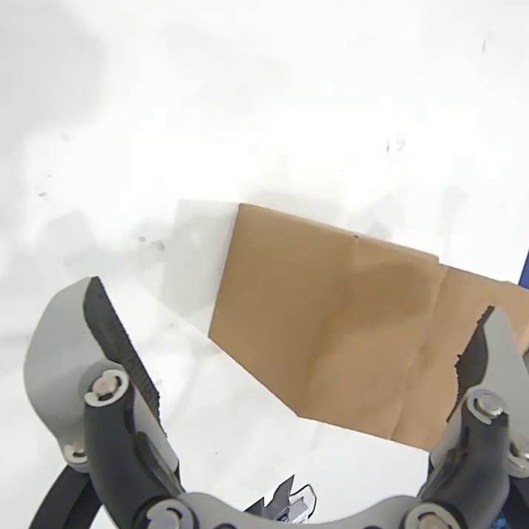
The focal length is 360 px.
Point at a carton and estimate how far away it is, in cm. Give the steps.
Position in the image: (346, 332)
Edge pixels: (344, 427), (396, 244)
Apparent size = sqrt((396 - 344)**2 + (427 - 244)**2) = 190 px
Actual size ~ 8.4 cm
Depth = focal length * actual size / apparent size = 360 * 8.4 / 190 = 15.9 cm
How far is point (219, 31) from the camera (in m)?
0.152
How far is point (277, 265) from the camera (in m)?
0.168
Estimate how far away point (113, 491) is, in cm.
6.4
